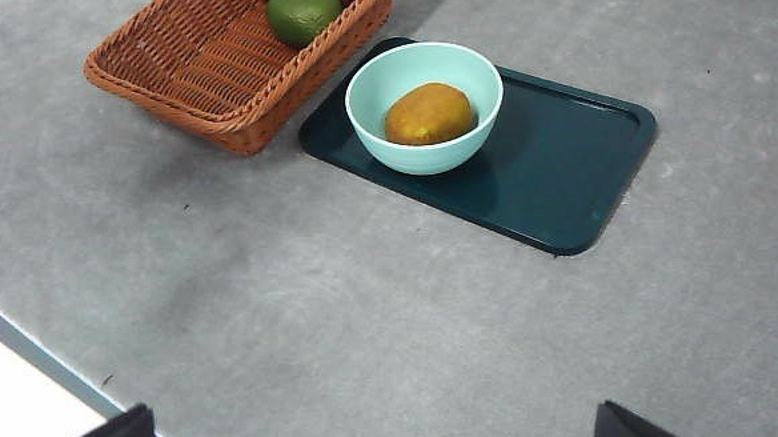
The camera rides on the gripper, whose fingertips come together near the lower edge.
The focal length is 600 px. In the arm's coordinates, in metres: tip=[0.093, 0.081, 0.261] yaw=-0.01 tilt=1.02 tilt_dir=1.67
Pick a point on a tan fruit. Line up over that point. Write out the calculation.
Tan fruit: at (430, 113)
Spot straight below the gripper: below the picture
Error right in the picture ≈ 0.011 m
Error up in the picture ≈ 0.327 m
Picture right, in the arm's axes = (cos(yaw), sin(yaw)) = (cos(-0.01), sin(-0.01)) = (1.000, -0.010)
Picture up, in the arm's axes = (-sin(yaw), cos(yaw)) = (0.010, 1.000)
Move = error right · picture right + error up · picture up = 0.011 · (1.000, -0.010) + 0.327 · (0.010, 1.000) = (0.014, 0.327) m
Goal = tip + move = (0.093, 0.081) + (0.014, 0.327) = (0.107, 0.408) m
Length of the move = √(0.014² + 0.327²) = 0.327 m
Already lined up (within 0.02 m)? 0.327 ≥ 0.02, so no
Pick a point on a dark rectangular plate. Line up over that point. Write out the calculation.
Dark rectangular plate: at (564, 159)
Spot straight below the gripper: below the picture
Error right in the picture ≈ 0.112 m
Error up in the picture ≈ 0.311 m
Picture right, in the arm's axes = (cos(yaw), sin(yaw)) = (cos(-0.01), sin(-0.01)) = (1.000, -0.010)
Picture up, in the arm's axes = (-sin(yaw), cos(yaw)) = (0.010, 1.000)
Move = error right · picture right + error up · picture up = 0.112 · (1.000, -0.010) + 0.311 · (0.010, 1.000) = (0.115, 0.310) m
Goal = tip + move = (0.093, 0.081) + (0.115, 0.310) = (0.208, 0.391) m
Length of the move = √(0.115² + 0.310²) = 0.331 m
Already lined up (within 0.02 m)? 0.331 ≥ 0.02, so no
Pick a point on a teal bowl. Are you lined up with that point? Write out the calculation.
Teal bowl: at (406, 148)
Spot straight below the gripper: below the picture
Error right in the picture ≈ -0.008 m
Error up in the picture ≈ 0.289 m
Picture right, in the arm's axes = (cos(yaw), sin(yaw)) = (cos(-0.01), sin(-0.01)) = (1.000, -0.010)
Picture up, in the arm's axes = (-sin(yaw), cos(yaw)) = (0.010, 1.000)
Move = error right · picture right + error up · picture up = -0.008 · (1.000, -0.010) + 0.289 · (0.010, 1.000) = (-0.005, 0.289) m
Goal = tip + move = (0.093, 0.081) + (-0.005, 0.289) = (0.088, 0.370) m
Length of the move = √((-0.005)² + 0.289²) = 0.289 m
Lined up (within 0.02 m)? 0.289 ≥ 0.02, so no
